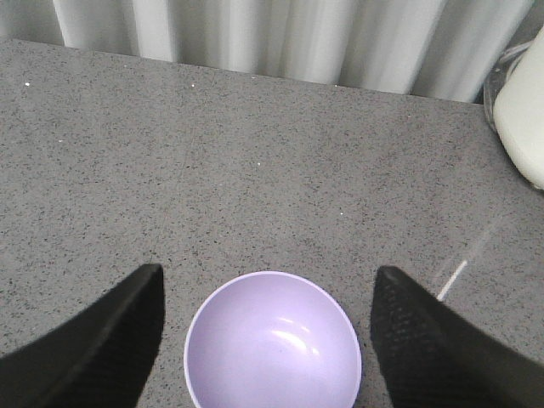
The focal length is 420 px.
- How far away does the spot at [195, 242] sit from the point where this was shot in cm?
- 44.3 cm
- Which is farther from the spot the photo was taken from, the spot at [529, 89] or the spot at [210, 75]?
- the spot at [210, 75]
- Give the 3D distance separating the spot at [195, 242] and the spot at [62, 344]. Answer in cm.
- 37.1 cm
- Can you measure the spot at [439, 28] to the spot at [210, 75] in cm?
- 34.0 cm
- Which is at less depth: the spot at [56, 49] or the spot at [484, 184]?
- the spot at [484, 184]
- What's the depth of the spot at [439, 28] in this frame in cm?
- 60.9 cm
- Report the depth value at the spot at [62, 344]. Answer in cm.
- 7.5 cm
